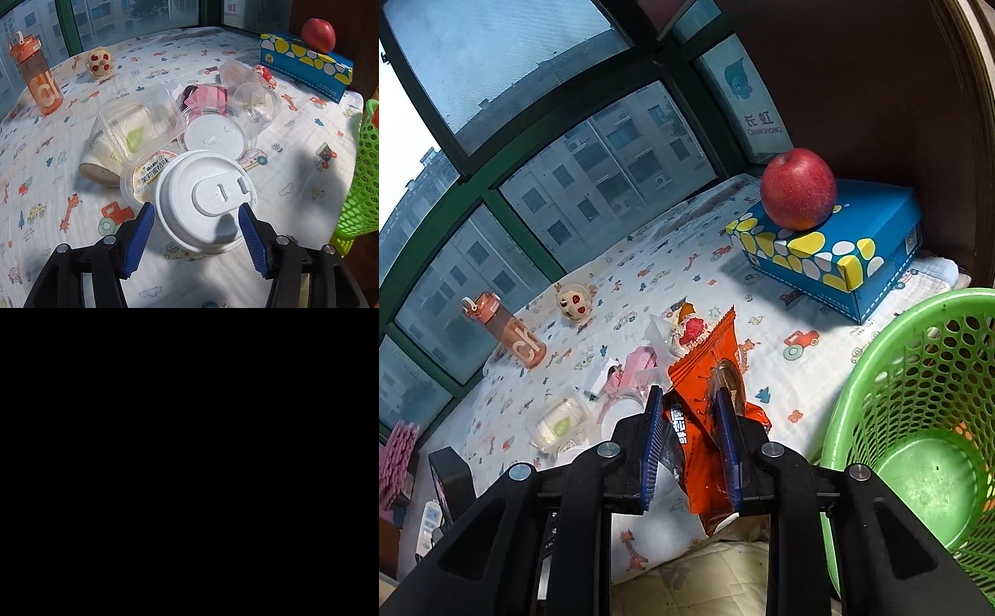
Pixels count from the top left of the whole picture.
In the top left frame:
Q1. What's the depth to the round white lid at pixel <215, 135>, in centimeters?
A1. Roughly 20.9 cm

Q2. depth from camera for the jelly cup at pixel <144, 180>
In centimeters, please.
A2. Roughly 15.7 cm

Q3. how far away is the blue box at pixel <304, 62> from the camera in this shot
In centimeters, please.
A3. Roughly 26.6 cm

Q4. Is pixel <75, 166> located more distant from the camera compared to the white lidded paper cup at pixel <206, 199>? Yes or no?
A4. Yes

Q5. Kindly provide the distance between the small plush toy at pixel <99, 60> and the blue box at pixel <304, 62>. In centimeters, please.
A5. Roughly 47.2 cm

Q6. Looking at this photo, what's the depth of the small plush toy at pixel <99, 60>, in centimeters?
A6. Roughly 34.5 cm

